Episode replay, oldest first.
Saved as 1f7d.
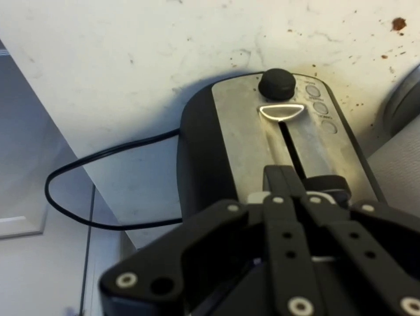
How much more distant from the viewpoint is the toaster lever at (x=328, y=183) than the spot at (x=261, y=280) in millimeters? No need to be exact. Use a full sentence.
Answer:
In this image, the toaster lever at (x=328, y=183) is behind the spot at (x=261, y=280) by roughly 108 mm.
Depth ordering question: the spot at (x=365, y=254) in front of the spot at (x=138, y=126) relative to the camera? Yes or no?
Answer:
Yes.
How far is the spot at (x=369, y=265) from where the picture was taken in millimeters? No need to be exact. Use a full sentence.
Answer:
The z-distance from the camera to the spot at (x=369, y=265) is 83 mm.
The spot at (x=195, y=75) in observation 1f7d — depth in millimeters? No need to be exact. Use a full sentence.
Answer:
The distance from the camera to the spot at (x=195, y=75) in observation 1f7d comes out to 285 mm.
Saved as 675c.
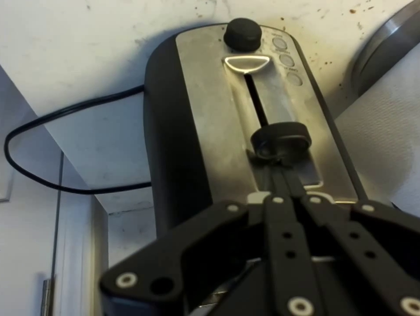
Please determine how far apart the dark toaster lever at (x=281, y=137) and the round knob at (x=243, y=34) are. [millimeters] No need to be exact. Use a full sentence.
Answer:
The real-world distance between the dark toaster lever at (x=281, y=137) and the round knob at (x=243, y=34) is approximately 96 mm.
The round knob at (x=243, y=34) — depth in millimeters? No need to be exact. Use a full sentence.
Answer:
The estimated depth of the round knob at (x=243, y=34) from the camera is 236 mm.
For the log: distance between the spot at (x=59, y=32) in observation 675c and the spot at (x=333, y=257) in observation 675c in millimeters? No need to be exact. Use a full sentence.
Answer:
The spot at (x=59, y=32) in observation 675c and the spot at (x=333, y=257) in observation 675c sit about 264 mm from each other.
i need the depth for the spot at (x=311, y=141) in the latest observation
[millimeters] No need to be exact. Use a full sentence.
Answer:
Looking through the camera, the spot at (x=311, y=141) in the latest observation is about 191 mm away.
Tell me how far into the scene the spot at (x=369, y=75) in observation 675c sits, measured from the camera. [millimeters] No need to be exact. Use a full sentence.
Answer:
The camera sees the spot at (x=369, y=75) in observation 675c at a depth of 345 mm.
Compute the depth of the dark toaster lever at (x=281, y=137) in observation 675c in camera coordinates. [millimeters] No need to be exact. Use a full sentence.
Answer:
From where the picture was taken, the dark toaster lever at (x=281, y=137) in observation 675c is about 183 mm away.
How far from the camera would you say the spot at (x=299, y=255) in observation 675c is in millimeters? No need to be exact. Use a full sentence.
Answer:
Relative to the camera, the spot at (x=299, y=255) in observation 675c sits at a depth of 88 mm.
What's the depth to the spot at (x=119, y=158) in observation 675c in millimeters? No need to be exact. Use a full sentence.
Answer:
The spot at (x=119, y=158) in observation 675c has a depth from the camera of 420 mm.
